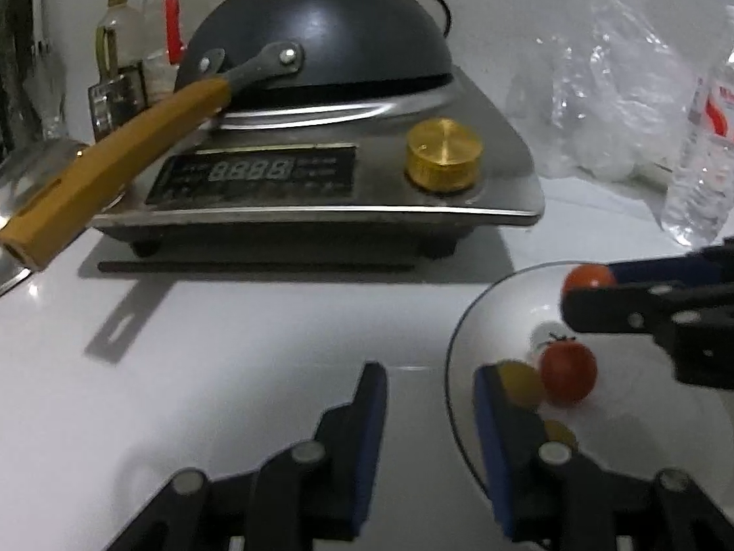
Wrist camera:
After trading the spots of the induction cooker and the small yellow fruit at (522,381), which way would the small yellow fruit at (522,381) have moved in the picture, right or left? left
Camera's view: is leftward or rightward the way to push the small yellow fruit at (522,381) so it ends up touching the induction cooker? leftward
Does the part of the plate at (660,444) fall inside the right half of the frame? yes
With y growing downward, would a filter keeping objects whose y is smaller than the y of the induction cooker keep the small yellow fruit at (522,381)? no
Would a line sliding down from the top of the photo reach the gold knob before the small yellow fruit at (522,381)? yes
